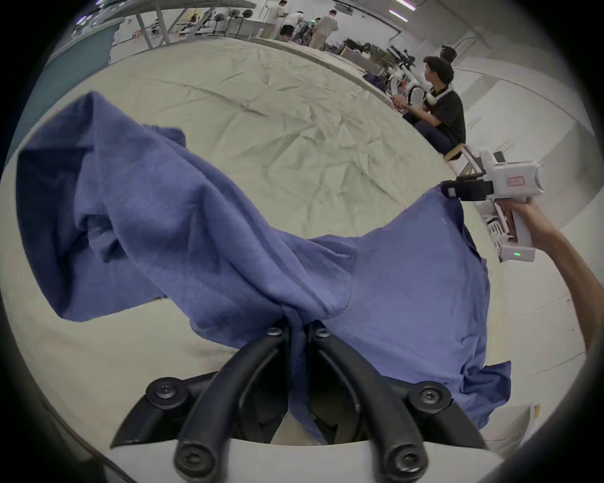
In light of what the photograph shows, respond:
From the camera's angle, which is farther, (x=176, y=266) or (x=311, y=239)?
(x=311, y=239)

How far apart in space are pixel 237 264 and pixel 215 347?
0.165 feet

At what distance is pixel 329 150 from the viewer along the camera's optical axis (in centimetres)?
18.7

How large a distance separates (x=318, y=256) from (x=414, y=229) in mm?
150

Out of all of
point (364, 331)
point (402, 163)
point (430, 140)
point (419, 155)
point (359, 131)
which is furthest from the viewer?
point (430, 140)

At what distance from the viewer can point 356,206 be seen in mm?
166

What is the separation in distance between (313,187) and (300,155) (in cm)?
4.0

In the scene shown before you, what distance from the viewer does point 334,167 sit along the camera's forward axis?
0.580 ft

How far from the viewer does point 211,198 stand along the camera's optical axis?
0.096m

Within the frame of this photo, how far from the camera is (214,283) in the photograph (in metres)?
0.094

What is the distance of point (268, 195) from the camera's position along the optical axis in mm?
129

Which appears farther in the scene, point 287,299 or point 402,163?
point 402,163

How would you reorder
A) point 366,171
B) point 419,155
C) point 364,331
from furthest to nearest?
point 419,155 → point 366,171 → point 364,331

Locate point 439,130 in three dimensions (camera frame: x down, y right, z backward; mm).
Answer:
(-869, 1059, -934)

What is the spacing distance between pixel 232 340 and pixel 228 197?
8.6 cm

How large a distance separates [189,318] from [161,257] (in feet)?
0.129

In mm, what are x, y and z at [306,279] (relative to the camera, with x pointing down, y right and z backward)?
(22, 3, -107)

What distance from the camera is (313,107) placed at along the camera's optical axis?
227mm

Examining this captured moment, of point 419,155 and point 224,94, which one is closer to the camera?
point 224,94

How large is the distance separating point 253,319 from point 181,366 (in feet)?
0.171

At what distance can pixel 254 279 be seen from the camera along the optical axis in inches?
3.82

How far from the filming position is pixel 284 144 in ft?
0.525

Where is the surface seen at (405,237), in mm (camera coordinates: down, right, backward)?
(-5, 117, -181)
